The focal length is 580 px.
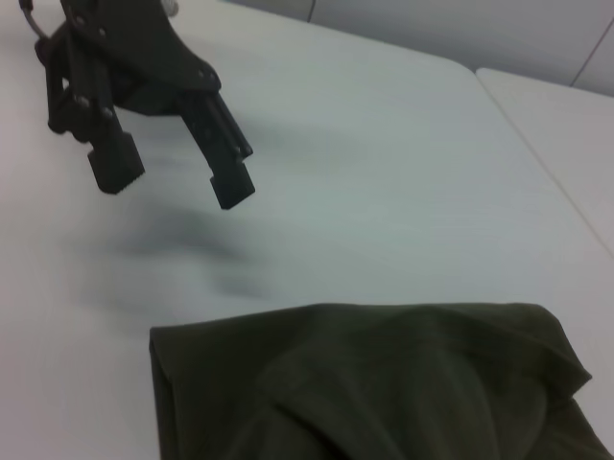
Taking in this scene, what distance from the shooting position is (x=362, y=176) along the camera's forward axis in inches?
19.41

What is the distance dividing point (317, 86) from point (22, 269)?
1.193 feet

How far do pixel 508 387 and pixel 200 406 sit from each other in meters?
0.17

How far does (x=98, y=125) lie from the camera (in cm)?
26.9

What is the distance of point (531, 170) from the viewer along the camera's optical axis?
0.60 meters

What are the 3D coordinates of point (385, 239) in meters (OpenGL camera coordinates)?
(0.055, -0.006, -0.438)

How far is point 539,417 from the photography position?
315 millimetres

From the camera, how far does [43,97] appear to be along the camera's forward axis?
0.43 metres

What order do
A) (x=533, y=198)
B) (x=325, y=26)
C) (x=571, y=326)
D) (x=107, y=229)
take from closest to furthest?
(x=107, y=229) → (x=571, y=326) → (x=533, y=198) → (x=325, y=26)

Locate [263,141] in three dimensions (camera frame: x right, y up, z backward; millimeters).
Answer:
(-41, 76, -487)

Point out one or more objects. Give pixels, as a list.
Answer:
- shirt [384,384]

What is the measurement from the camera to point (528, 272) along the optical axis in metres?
0.46

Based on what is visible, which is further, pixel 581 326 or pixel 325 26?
pixel 325 26

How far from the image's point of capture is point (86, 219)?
0.36 m

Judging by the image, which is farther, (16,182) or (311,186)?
(311,186)

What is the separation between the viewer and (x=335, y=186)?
0.47 metres

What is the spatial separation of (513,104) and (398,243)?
1.246 feet

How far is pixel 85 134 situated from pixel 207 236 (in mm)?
122
